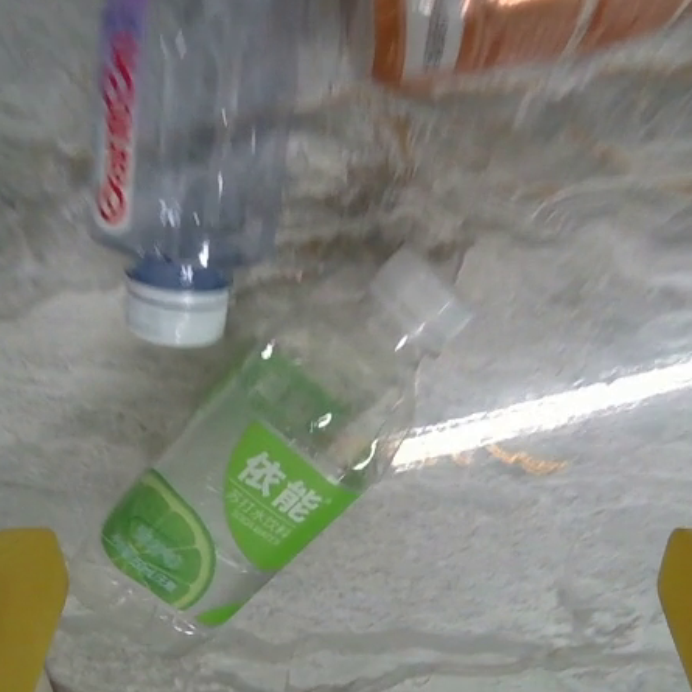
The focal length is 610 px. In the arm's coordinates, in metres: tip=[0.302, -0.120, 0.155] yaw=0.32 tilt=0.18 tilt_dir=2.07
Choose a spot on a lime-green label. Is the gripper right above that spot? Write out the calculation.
Lime-green label: at (263, 490)
Where the gripper would land: (372, 329)
Error right in the picture ≈ -0.032 m
Error up in the picture ≈ -0.036 m
Picture right, in the arm's axes = (cos(yaw), sin(yaw)) = (cos(0.32), sin(0.32)) = (0.949, 0.315)
Picture up, in the arm's axes = (-sin(yaw), cos(yaw)) = (-0.315, 0.949)
Move = error right × picture right + error up × picture up = -0.032 × (0.949, 0.315) + (-0.036) × (-0.315, 0.949) = (-0.019, -0.044) m
Goal = tip + move = (0.302, -0.120) + (-0.019, -0.044) = (0.283, -0.164) m
Length of the move = √((-0.019)² + (-0.044)²) = 0.048 m
Lined up (within 0.02 m)? 0.048 ≥ 0.02, so no
